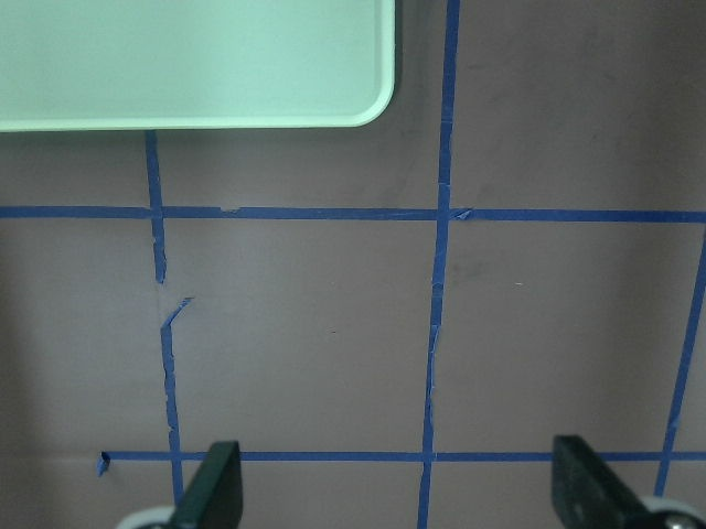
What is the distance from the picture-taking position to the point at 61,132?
0.41 metres

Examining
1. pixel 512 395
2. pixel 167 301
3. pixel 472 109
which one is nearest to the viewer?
pixel 472 109

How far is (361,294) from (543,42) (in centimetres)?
25.3

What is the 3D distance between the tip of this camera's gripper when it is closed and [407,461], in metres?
0.37

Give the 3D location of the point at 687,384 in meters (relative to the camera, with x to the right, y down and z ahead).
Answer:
(0.317, 0.112, 0.484)

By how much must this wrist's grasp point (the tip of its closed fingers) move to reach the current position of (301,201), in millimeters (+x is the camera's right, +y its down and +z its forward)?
(-57, -113, 271)

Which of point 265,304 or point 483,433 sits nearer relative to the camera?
point 265,304

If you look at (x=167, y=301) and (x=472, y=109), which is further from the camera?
(x=167, y=301)

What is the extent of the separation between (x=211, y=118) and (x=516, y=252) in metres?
0.28

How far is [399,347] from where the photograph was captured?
1.537 feet

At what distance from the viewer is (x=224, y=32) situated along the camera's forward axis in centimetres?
39.5

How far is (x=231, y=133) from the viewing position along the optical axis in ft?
1.36

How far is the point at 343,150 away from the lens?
0.42 m

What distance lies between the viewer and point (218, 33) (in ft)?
1.29

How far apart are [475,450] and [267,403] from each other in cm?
20.7

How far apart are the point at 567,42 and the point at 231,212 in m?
0.30

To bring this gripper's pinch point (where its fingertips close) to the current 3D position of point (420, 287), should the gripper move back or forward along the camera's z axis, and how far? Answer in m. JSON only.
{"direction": "forward", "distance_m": 0.293}

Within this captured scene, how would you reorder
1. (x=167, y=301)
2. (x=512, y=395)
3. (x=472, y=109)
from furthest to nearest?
1. (x=512, y=395)
2. (x=167, y=301)
3. (x=472, y=109)

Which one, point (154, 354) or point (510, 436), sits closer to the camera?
point (154, 354)

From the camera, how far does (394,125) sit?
41.7 cm

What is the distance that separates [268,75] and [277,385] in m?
0.27

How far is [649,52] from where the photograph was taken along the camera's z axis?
0.41 metres

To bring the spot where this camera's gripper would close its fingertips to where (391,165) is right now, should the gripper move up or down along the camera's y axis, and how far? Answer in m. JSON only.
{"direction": "up", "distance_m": 0.141}

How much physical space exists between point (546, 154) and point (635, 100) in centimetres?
8.2

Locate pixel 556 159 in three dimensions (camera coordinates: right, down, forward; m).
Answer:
(0.169, -0.089, 0.427)

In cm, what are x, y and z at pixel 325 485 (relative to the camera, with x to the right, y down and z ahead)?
(-2.8, 21.7, 50.5)

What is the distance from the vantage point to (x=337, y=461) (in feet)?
1.64
